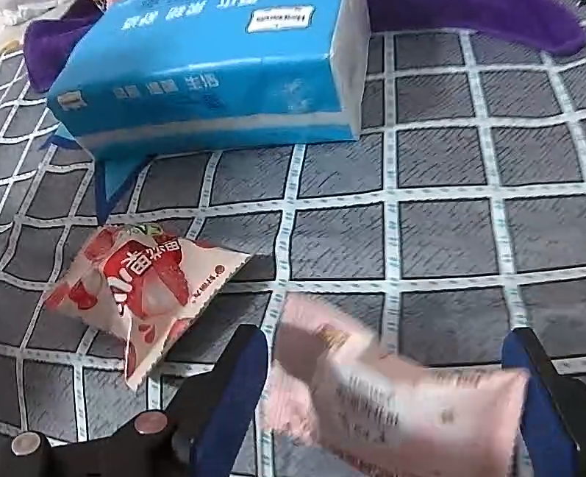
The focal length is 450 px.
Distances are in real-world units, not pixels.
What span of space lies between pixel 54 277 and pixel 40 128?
0.459ft

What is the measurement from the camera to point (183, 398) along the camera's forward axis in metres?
0.087

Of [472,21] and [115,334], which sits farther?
[472,21]

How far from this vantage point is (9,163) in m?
0.283

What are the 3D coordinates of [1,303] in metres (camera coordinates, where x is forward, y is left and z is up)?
(0.207, 0.161, -0.036)

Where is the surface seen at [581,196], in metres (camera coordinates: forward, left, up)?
(0.154, -0.115, 0.016)

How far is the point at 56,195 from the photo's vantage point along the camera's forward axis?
243 millimetres

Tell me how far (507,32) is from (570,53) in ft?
0.120

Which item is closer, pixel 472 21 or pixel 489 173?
pixel 489 173

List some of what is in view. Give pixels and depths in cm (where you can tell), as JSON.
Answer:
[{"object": "blurred pale pink packet", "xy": [404, 416]}, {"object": "red-and-white strawberry packet", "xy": [140, 292], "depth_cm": 16.6}]

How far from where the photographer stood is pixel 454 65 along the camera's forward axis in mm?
209

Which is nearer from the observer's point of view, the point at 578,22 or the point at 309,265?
the point at 309,265

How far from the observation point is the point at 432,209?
6.74 inches

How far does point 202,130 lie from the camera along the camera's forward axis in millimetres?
206

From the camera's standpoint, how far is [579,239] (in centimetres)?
14.6

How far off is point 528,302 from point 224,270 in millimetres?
111

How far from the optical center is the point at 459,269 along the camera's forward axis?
0.156 meters
